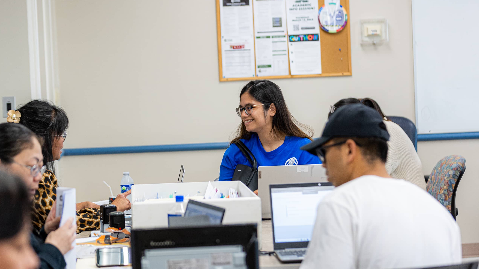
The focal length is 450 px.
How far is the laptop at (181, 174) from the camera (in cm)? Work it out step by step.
Edges: (181, 164), (177, 183)
Physical span ~ 12.1 cm
Span in the image = sqrt((181 - 177)**2 + (183 - 164)**2) = 19 px
Distance = focal length * physical span / span in the image = 450 * 12.1 / 19 = 286.6 cm
